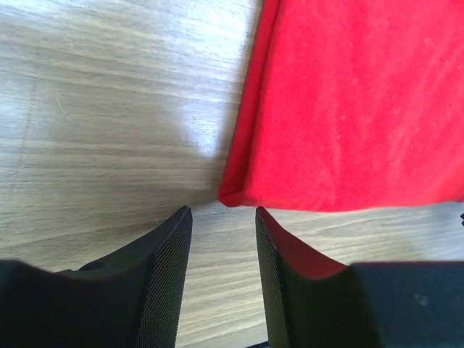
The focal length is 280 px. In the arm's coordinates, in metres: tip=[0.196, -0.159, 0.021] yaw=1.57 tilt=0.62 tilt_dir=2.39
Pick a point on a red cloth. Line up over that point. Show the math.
Red cloth: pixel (350, 125)
Spot straight below the gripper: (213, 204)
Error right in the picture ≈ 0.087 m
Error up in the picture ≈ 0.037 m
Picture right, in the arm's axes = (cos(yaw), sin(yaw)) = (cos(1.57), sin(1.57)) = (0.001, 1.000)
Picture up, in the arm's axes = (-sin(yaw), cos(yaw)) = (-1.000, 0.001)
Move = error right × picture right + error up × picture up = 0.087 × (0.001, 1.000) + 0.037 × (-1.000, 0.001) = (-0.037, 0.087) m
Target = tip + move = (0.196, -0.159) + (-0.037, 0.087) = (0.159, -0.072) m
Distance to move = √((-0.037)² + 0.087²) = 0.095 m
Already lined up (within 0.02 m)? 0.095 ≥ 0.02, so no
